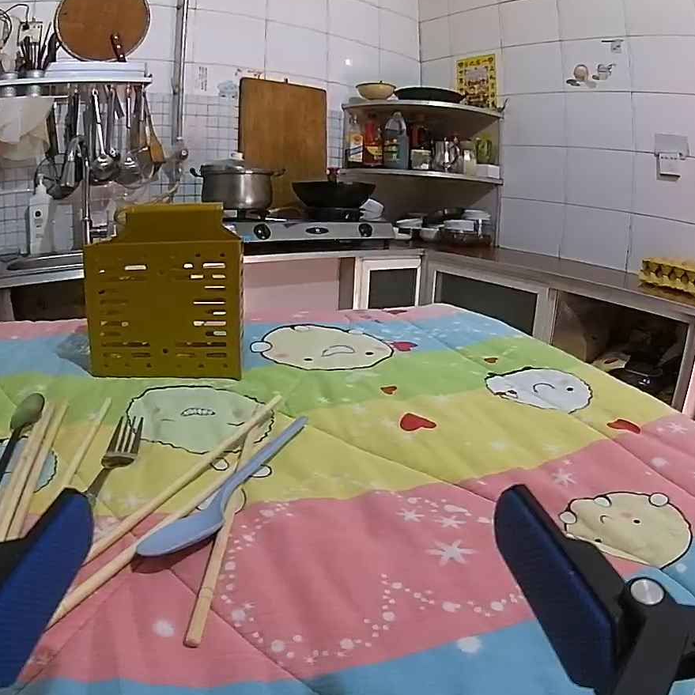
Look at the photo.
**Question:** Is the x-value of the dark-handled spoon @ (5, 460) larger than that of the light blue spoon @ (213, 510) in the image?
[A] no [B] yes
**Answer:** A

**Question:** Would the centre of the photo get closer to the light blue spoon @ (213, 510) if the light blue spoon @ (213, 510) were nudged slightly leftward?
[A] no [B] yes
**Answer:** A

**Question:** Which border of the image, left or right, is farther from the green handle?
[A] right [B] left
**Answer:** A

